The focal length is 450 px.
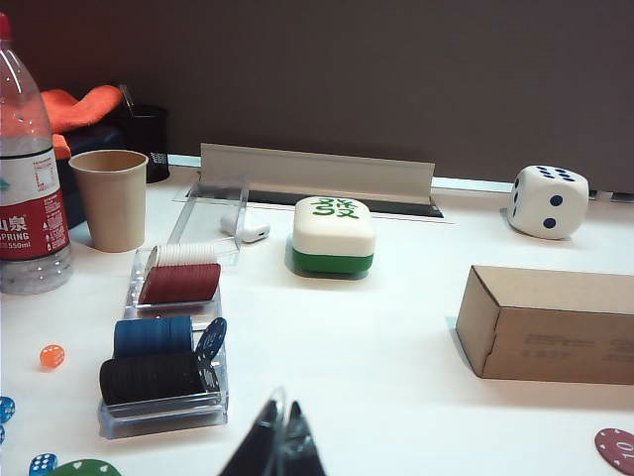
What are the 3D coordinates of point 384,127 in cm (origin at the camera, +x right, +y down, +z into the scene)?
(9.5, -17.9, 72.0)

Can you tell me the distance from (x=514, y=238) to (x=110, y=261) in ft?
1.64

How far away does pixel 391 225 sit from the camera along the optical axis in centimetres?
61.4

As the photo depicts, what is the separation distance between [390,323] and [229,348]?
146mm

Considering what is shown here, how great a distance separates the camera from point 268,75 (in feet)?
2.24

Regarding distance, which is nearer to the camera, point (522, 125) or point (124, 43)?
point (124, 43)

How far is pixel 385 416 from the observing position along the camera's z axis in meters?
0.31

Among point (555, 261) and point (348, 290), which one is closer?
point (348, 290)

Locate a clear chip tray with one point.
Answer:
[166, 419]

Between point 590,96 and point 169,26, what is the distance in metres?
0.64

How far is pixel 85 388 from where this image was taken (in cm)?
31.4

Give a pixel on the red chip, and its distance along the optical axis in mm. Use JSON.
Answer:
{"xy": [619, 449], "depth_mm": 303}

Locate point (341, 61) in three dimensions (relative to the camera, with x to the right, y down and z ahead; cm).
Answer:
(2.4, -26.5, 67.3)

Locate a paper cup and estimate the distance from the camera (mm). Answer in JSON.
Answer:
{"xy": [110, 198], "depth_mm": 452}

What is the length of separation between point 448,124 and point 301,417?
1.818ft

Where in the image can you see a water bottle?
(30,189)

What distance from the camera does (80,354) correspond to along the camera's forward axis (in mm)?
343

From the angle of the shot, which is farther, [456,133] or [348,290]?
[456,133]

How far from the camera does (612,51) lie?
66.6cm

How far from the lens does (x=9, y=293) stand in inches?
15.80

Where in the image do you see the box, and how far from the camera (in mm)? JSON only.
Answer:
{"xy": [555, 321], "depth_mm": 338}

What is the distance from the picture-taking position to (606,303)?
0.35 metres
